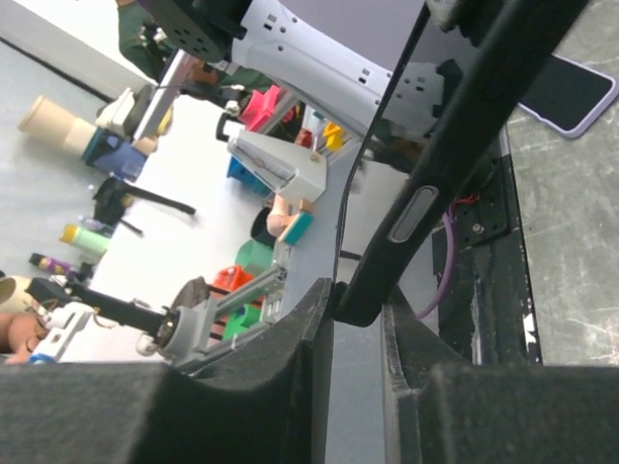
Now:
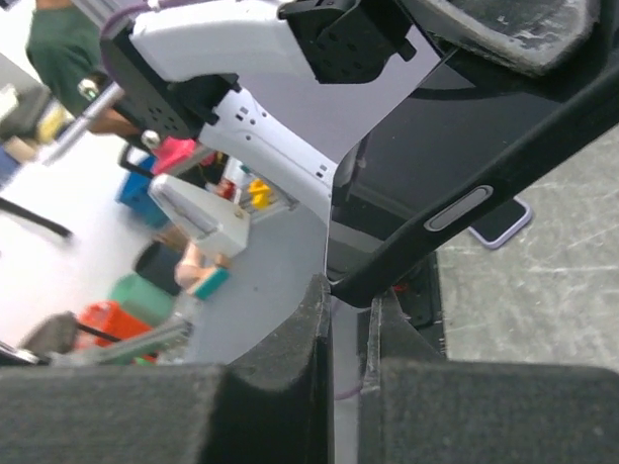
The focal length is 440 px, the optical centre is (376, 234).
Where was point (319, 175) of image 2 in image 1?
[361, 80]
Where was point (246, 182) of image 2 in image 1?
[321, 128]
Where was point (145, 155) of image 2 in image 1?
[237, 125]
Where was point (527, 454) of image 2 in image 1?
on the gripper
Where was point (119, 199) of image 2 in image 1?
[229, 174]
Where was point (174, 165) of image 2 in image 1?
[258, 127]
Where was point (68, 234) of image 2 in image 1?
[193, 211]
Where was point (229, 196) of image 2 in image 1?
[307, 144]
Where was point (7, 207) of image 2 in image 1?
[143, 195]
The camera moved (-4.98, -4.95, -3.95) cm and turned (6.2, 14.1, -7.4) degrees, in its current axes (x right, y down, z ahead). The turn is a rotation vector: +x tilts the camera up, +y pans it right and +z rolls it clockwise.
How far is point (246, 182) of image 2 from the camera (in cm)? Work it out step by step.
Same point in image 1: (321, 128)
Lens distortion: small
Without the rotation = (321, 128) rotated by (-6.2, -14.1, 7.4) degrees = (220, 159)
Parallax in x = 220 - 246 = -26 px
Pixels from centre = 220 - 376 = -156 px
Depth = (focal length * move right - pixels from centre * move ahead) / parallax = (440 * (-4.98) - (-156) * (-3.95)) / (-26) = (-2191.2 - 616.2) / (-26) = -2807.4 / (-26) = 108.0 cm
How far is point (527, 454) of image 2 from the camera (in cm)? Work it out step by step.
Same point in image 1: it moves with the camera, so can't triangulate
Depth by eye ≈ 3.0 cm
